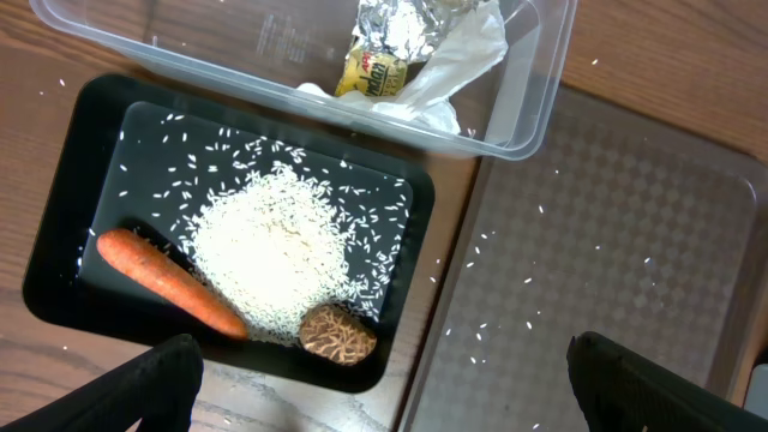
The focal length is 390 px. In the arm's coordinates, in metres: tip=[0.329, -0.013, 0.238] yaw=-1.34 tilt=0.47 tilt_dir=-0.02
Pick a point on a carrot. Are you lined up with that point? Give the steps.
Carrot: at (137, 259)
Going straight down, the gripper lands at: (349, 253)
Gap right in the image ~ -0.164 m
Gap up in the image ~ -0.003 m
Image right, in the arm's axes = (cos(yaw), sin(yaw)) = (cos(-1.34), sin(-1.34)) = (0.229, -0.973)
Image up, in the arm's axes = (-sin(yaw), cos(yaw)) = (0.973, 0.229)
Move = gap right * image right + gap up * image up = -0.164 * (0.229, -0.973) + (-0.003) * (0.973, 0.229) = (-0.040, 0.159) m
Goal = tip + move = (0.329, -0.013) + (-0.040, 0.159) = (0.289, 0.146) m
Length of the move = sqrt((-0.040)**2 + 0.159**2) = 0.164 m
Lined up (within 0.02 m)? 0.164 >= 0.02, so no
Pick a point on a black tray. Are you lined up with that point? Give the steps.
Black tray: at (81, 295)
Going straight down, the gripper lands at: (349, 253)
Gap right in the image ~ -0.220 m
Gap up in the image ~ -0.036 m
Image right, in the arm's axes = (cos(yaw), sin(yaw)) = (cos(-1.34), sin(-1.34)) = (0.229, -0.973)
Image up, in the arm's axes = (-sin(yaw), cos(yaw)) = (0.973, 0.229)
Move = gap right * image right + gap up * image up = -0.220 * (0.229, -0.973) + (-0.036) * (0.973, 0.229) = (-0.085, 0.206) m
Goal = tip + move = (0.329, -0.013) + (-0.085, 0.206) = (0.244, 0.193) m
Length of the move = sqrt((-0.085)**2 + 0.206**2) = 0.223 m
Lined up (within 0.02 m)? 0.223 >= 0.02, so no
